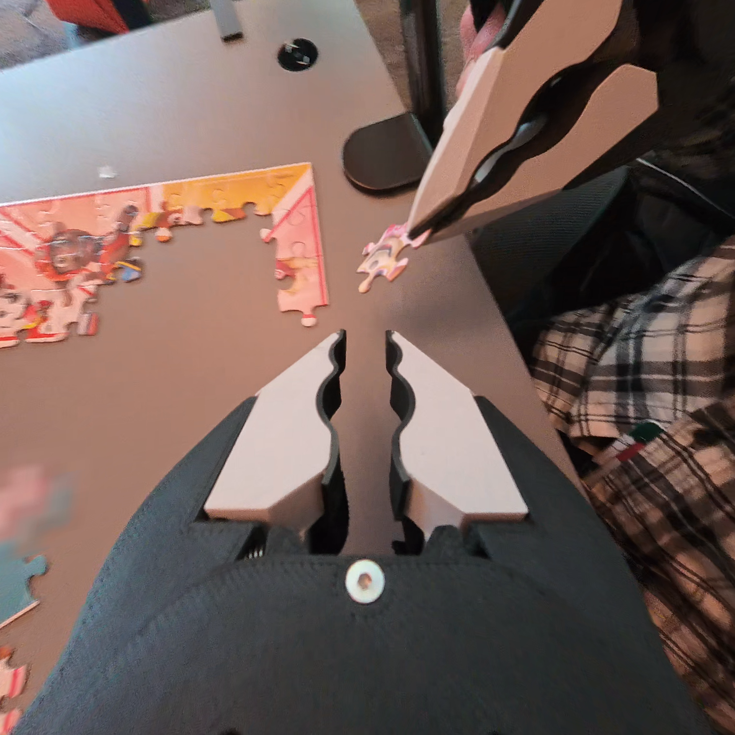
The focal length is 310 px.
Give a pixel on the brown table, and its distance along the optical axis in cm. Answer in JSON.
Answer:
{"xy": [199, 397], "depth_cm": 20.5}

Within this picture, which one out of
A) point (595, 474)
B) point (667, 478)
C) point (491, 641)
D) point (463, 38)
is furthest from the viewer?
point (595, 474)

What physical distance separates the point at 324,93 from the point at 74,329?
0.860 feet

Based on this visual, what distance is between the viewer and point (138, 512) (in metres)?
0.06

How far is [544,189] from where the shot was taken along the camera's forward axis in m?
0.13

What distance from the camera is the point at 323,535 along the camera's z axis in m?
0.19

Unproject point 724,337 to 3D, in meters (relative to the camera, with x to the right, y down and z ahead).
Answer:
(0.237, -0.020, 0.204)

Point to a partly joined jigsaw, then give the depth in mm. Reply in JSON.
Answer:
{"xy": [159, 234], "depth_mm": 228}

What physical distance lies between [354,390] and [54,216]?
264 millimetres

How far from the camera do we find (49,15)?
1.25m

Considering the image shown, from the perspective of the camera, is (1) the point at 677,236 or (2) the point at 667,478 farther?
(1) the point at 677,236

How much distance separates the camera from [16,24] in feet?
4.08

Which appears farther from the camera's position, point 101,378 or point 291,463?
point 101,378

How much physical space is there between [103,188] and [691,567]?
516mm

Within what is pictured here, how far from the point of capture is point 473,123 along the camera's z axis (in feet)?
0.38

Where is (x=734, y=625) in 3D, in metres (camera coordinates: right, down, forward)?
(0.259, 0.182, 0.217)

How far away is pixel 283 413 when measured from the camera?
88 millimetres

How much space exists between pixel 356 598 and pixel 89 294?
276 millimetres

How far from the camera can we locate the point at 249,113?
24.8 cm
